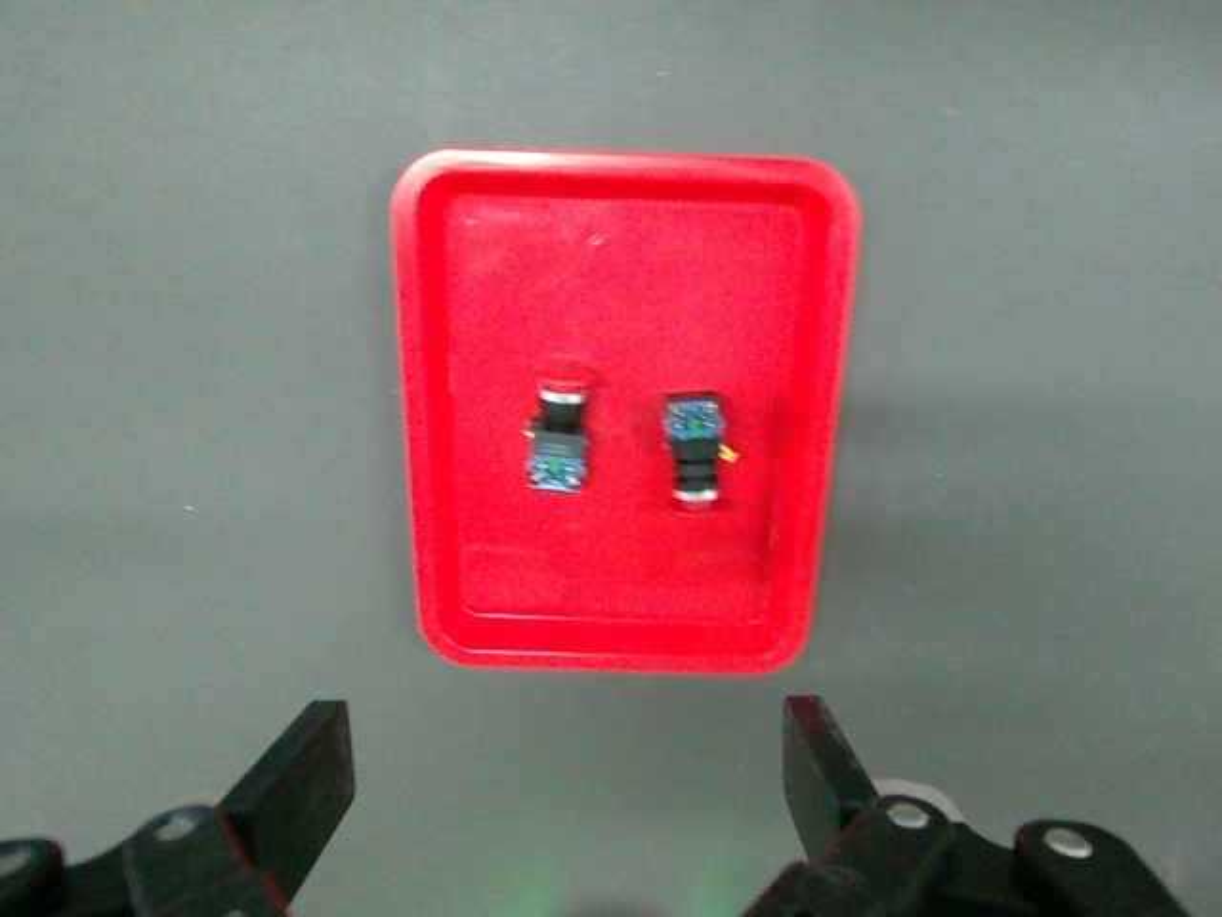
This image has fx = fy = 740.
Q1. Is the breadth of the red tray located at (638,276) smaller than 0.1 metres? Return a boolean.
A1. False

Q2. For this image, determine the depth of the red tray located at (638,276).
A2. 45.4 centimetres.

